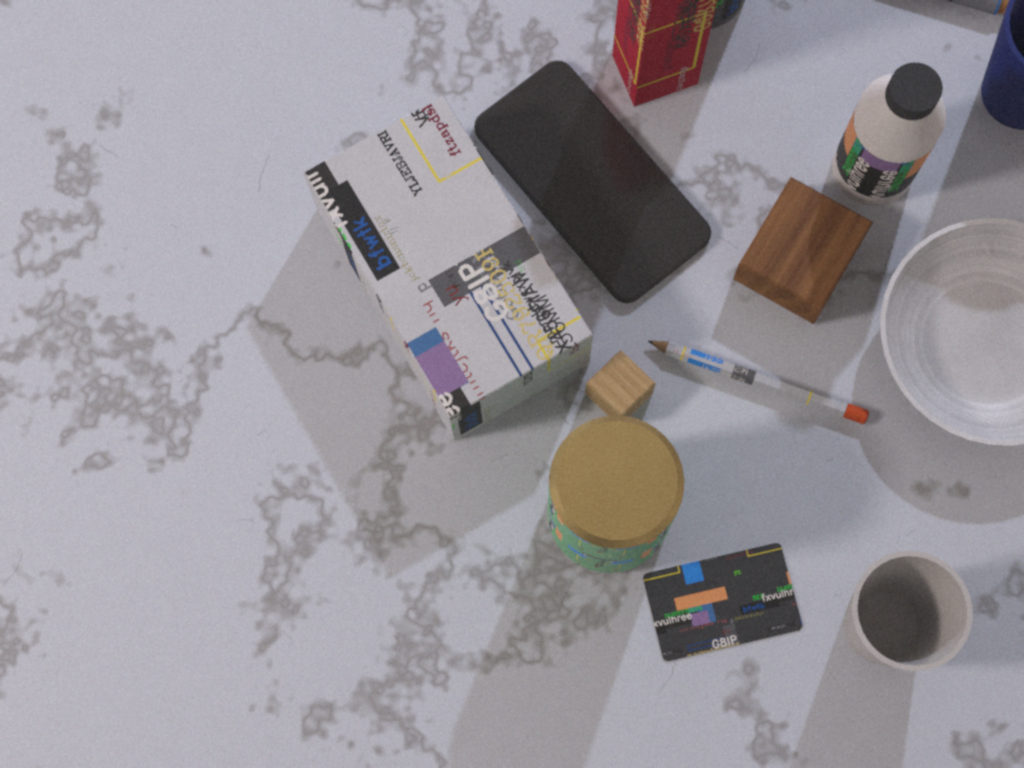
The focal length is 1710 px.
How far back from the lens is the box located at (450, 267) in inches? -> Approximately 39.7 inches
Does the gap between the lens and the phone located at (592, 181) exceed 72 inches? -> Nope
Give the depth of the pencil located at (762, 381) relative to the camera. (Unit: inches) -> Approximately 41.3 inches
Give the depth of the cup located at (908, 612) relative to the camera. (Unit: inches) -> Approximately 40.1 inches
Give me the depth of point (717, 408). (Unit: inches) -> Approximately 41.5 inches
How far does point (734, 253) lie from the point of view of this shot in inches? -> Approximately 42.4 inches
